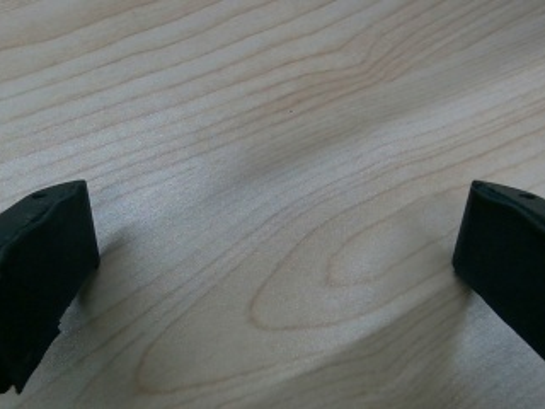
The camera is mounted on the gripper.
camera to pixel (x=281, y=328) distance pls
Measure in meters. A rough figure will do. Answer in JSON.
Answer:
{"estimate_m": 0.09}
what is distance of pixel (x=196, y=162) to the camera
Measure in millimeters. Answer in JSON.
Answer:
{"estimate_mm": 111}
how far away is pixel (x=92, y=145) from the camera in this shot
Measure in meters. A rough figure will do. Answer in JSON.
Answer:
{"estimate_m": 0.11}
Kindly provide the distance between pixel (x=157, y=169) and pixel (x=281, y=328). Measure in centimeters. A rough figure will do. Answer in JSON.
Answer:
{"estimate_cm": 6}
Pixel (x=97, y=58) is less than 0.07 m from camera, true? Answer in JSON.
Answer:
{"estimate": false}
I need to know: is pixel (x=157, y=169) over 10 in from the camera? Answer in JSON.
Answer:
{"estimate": false}
